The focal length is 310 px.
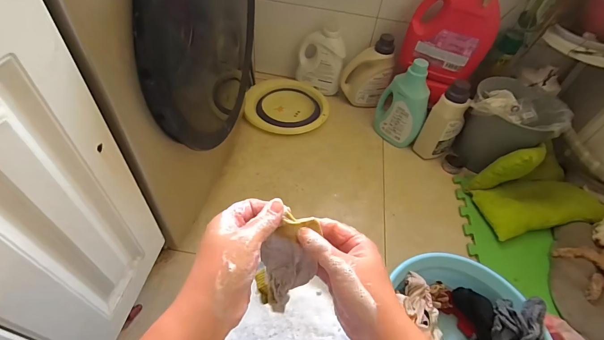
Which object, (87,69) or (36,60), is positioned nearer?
(36,60)

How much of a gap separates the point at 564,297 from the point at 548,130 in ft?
1.459

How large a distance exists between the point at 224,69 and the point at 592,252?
1.112 meters

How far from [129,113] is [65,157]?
118 mm

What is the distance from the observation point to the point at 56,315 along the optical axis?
1.308ft

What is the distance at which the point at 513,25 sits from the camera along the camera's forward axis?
3.326 feet

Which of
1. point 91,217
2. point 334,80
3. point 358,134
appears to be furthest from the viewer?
point 334,80

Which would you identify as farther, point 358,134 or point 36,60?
point 358,134

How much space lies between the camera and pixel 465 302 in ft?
2.331

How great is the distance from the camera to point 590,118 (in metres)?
1.015

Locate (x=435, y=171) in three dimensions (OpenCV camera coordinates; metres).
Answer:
(0.454, 0.005, 1.057)

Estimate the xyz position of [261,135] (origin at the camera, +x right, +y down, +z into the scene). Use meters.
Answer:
(-0.141, -0.120, 1.089)

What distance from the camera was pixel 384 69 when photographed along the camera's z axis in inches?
44.11

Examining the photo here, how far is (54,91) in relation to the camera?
342 millimetres

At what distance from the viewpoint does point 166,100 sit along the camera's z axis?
0.484 meters

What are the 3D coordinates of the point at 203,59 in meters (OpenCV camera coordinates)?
(-0.255, -0.286, 0.804)

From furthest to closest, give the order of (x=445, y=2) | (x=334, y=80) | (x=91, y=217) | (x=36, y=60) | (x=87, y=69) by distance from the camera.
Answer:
(x=334, y=80) > (x=445, y=2) > (x=91, y=217) > (x=87, y=69) > (x=36, y=60)

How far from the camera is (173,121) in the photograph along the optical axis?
1.714 ft

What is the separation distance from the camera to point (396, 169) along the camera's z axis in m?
1.044

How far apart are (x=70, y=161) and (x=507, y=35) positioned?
121.9 cm

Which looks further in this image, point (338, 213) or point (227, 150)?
point (227, 150)

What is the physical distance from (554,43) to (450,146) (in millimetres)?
403

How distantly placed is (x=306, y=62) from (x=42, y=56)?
1.010 metres
